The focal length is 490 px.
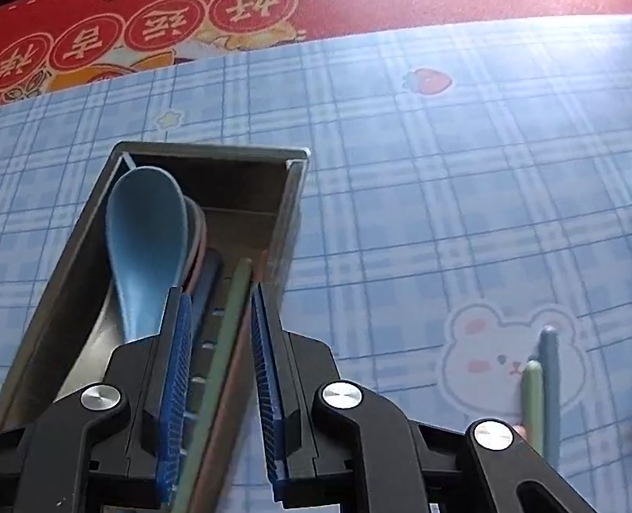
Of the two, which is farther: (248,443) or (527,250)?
(527,250)

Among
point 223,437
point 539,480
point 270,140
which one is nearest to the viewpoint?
point 539,480

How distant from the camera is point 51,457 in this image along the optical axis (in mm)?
62

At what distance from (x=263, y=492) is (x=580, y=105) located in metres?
0.27

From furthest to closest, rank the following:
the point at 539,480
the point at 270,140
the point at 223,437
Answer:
1. the point at 270,140
2. the point at 223,437
3. the point at 539,480

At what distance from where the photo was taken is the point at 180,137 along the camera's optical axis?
0.27 meters

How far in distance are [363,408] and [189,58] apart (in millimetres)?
302

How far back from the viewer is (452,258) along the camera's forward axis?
219 mm

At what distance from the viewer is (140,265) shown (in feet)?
0.65

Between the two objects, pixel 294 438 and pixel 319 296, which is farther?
pixel 319 296

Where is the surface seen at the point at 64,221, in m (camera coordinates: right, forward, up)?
(-0.141, 0.250, 0.017)

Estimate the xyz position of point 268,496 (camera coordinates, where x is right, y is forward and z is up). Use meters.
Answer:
(-0.014, 0.174, -0.093)

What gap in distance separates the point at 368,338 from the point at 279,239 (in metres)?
0.06

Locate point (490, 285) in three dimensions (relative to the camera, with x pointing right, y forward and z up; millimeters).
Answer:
(78, 210, -15)

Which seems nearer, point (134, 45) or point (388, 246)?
point (388, 246)

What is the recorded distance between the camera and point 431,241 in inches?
8.81

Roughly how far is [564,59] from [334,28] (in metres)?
0.16

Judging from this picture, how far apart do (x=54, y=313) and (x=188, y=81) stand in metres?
0.19

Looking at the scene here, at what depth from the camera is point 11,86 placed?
0.33m

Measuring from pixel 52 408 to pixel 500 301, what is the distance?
0.599 ft

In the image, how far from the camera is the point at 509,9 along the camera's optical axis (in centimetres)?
31.1

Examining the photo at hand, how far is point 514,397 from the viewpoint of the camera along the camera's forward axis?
0.18m

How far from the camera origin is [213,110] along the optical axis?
0.928 feet
